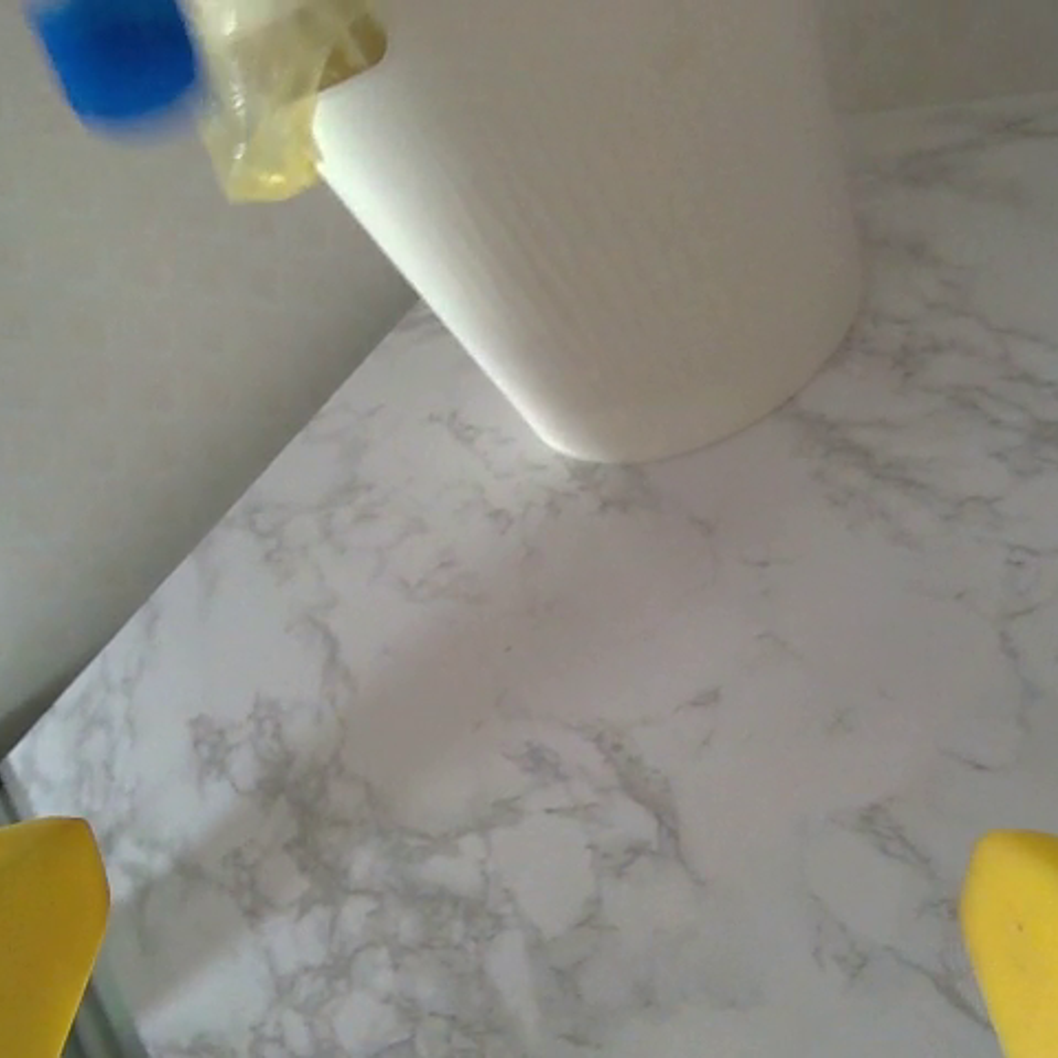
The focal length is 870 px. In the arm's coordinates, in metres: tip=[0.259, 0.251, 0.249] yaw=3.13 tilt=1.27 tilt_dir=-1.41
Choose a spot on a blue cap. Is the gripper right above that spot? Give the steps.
Blue cap: at (113, 54)
Going straight down, the gripper lands: below the picture
Gap right in the picture ≈ -0.054 m
Gap up in the picture ≈ 0.146 m
Picture right, in the arm's axes = (cos(yaw), sin(yaw)) = (cos(3.13), sin(3.13)) = (-1.000, 0.012)
Picture up, in the arm's axes = (-sin(yaw), cos(yaw)) = (-0.012, -1.000)
Move = gap right · picture right + gap up · picture up = -0.054 · (-1.000, 0.012) + 0.146 · (-0.012, -1.000) = (0.052, -0.147) m
New position = tip + move = (0.259, 0.251) + (0.052, -0.147) = (0.311, 0.104) m
Distance to move = √(0.052² + (-0.147)²) = 0.156 m
Lined up (within 0.02 m)? 0.156 ≥ 0.02, so no
